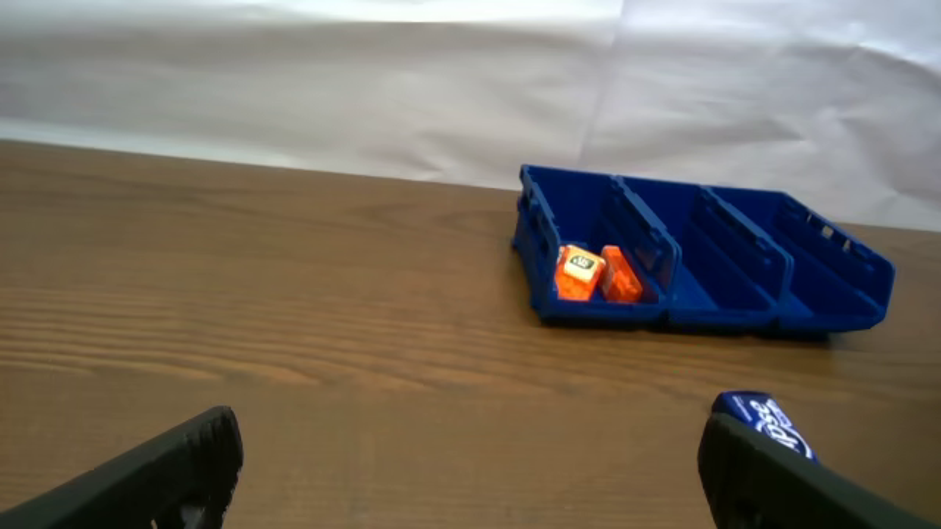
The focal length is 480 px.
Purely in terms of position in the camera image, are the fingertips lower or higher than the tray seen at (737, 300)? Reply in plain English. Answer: In the camera image, the fingertips appear lower than the tray seen at (737, 300).
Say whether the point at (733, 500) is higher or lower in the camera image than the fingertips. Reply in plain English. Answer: In the camera image, the point at (733, 500) appears lower than the fingertips.
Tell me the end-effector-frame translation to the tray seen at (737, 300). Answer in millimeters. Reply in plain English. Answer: It's 227 mm right, 143 mm down and 309 mm forward.
